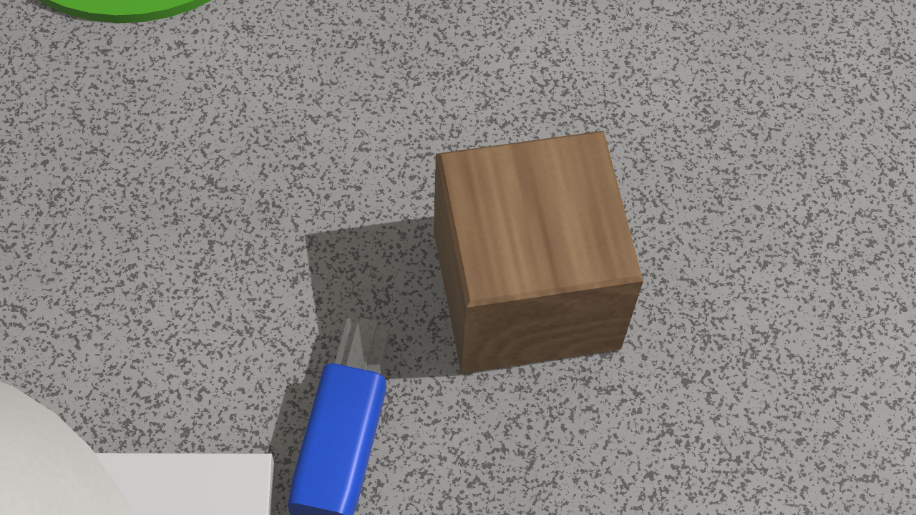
**Give me the direct distance from the plug seen at (x=342, y=424) to the surface at (x=622, y=183). Round it.**
11 cm.

**Next, the distance between the surface at (x=355, y=399) and the block seen at (x=534, y=251). Round it.**
6 cm.

**What depth does the camera see the block seen at (x=534, y=251) at? Round it.**
35 cm.

**If I'm looking through this camera, how far away is the plug seen at (x=342, y=424)? Round it.**
36 cm.

**Could you work out the distance between the surface at (x=189, y=378) and the surface at (x=567, y=165)? Round it.**
12 cm.

**Depth to the surface at (x=31, y=104), please. Round it.**
42 cm.

**Distance of the surface at (x=189, y=378) from the lens? Round it.**
38 cm.

**At what distance from the camera does the surface at (x=567, y=165) appear? Round it.**
37 cm.

